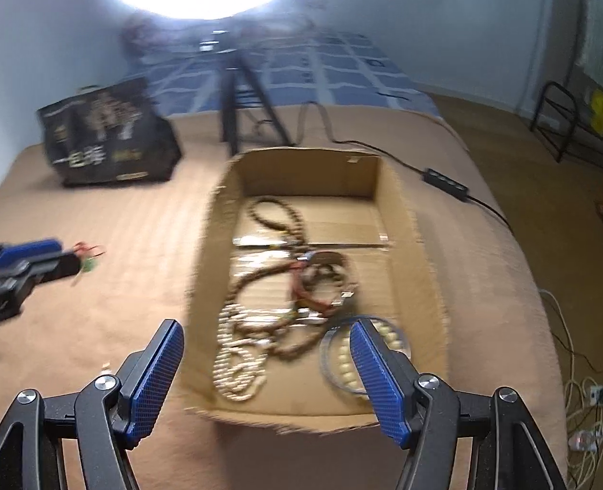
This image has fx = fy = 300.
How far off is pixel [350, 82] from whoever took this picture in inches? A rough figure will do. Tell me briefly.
Depth: 26 inches.
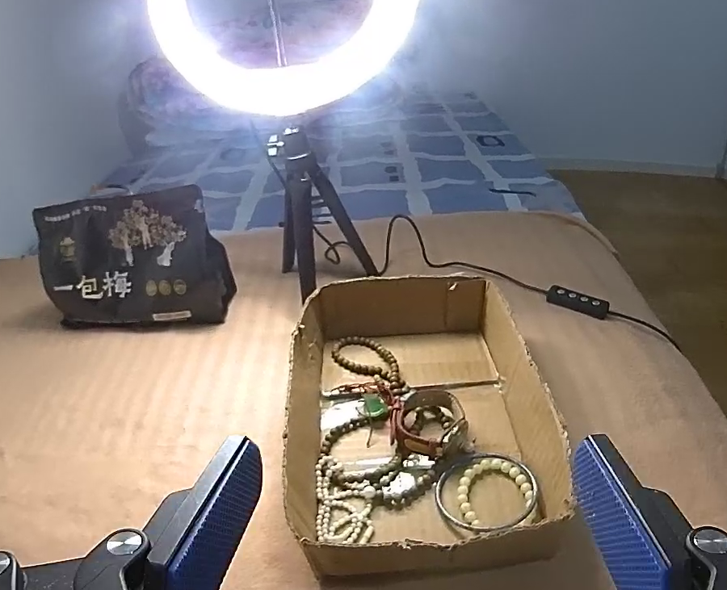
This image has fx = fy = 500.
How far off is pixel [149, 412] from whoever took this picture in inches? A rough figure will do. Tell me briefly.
Depth: 17 inches.
